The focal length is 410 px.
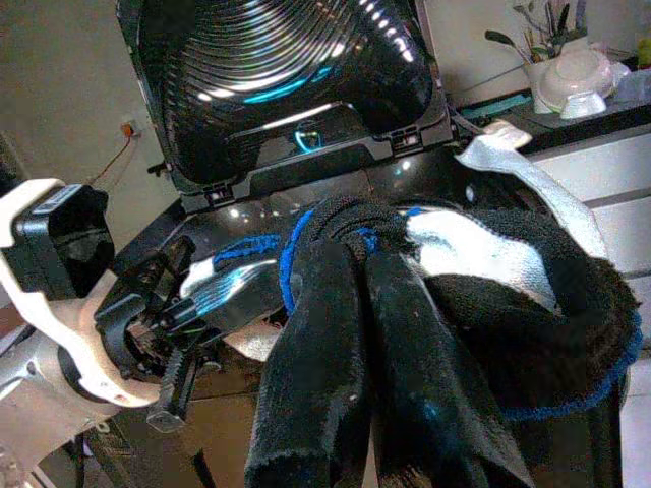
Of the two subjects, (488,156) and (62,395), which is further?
(488,156)

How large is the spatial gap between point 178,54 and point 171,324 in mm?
583

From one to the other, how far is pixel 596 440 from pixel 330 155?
504 mm

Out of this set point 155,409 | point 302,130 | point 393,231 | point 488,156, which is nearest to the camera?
point 393,231

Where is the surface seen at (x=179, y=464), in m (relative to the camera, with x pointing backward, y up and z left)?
(-0.446, -0.245, 0.156)

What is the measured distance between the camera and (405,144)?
0.652m

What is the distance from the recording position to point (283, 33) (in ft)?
1.993

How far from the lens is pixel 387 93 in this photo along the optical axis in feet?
2.053

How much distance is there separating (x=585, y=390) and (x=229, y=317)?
0.137m

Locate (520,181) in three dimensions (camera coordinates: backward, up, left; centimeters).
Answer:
(-45.8, 6.3, -21.9)

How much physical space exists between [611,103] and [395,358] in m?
1.029

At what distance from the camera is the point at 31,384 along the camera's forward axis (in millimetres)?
193

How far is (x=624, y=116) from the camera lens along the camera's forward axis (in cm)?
80.0

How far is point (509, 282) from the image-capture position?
0.093 m

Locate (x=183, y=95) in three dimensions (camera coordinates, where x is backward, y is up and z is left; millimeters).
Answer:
(-660, 229, 223)

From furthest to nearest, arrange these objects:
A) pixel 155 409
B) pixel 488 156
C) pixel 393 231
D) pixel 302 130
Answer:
pixel 302 130 > pixel 488 156 > pixel 155 409 > pixel 393 231

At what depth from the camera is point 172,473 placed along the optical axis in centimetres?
45.4

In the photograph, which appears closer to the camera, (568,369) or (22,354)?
(568,369)

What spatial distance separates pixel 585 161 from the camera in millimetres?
814

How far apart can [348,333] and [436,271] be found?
45 mm

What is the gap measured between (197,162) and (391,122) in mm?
334

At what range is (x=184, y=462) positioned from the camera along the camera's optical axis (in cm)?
44.2

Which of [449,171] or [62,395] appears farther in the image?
[449,171]
